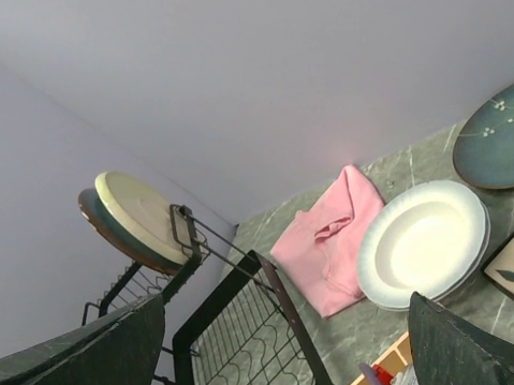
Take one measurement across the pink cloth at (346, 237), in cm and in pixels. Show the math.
Actual size ≈ 22.4 cm
Endpoints: (297, 286), (382, 203)
Apparent size = √((382 − 297)² + (286 − 203)²) = 119 px
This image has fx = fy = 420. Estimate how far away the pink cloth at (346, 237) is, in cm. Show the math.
Depth = focal length × actual size / apparent size = 420 × 22.4 / 119 = 79.1 cm
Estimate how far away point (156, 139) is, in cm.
98.9
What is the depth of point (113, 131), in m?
0.997
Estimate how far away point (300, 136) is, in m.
0.874
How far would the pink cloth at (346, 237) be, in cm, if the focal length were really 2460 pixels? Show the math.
Depth = focal length × actual size / apparent size = 2460 × 22.4 / 119 = 463.1 cm
